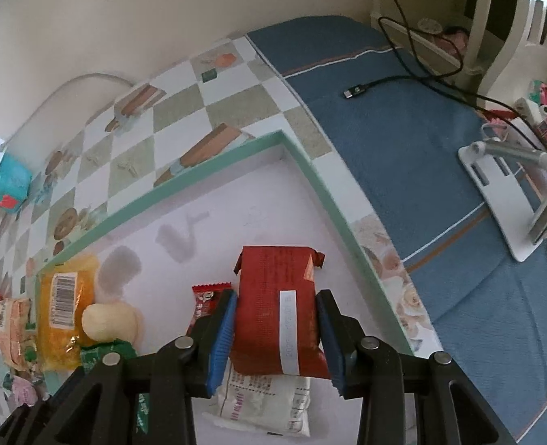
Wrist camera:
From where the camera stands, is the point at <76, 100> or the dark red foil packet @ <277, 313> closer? dark red foil packet @ <277, 313>
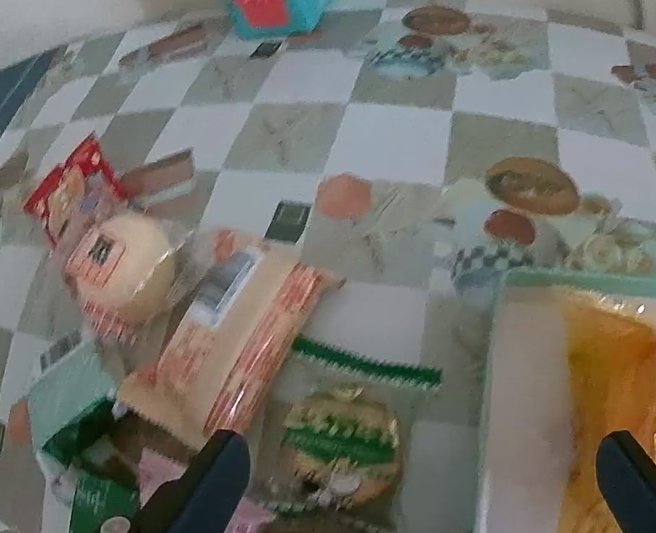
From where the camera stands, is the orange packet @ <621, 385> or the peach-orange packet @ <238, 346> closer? orange packet
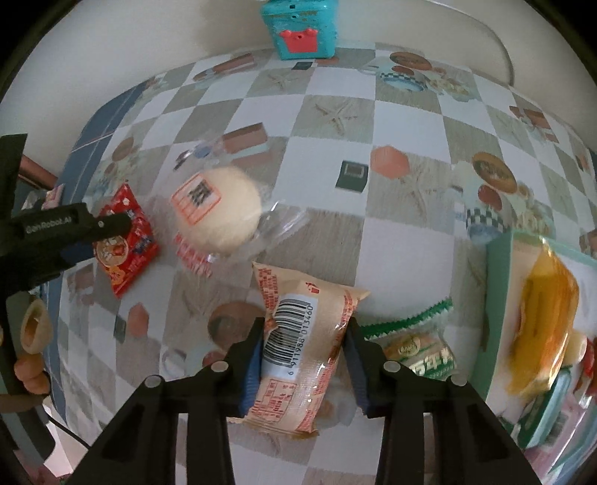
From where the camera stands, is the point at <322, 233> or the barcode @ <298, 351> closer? barcode @ <298, 351>
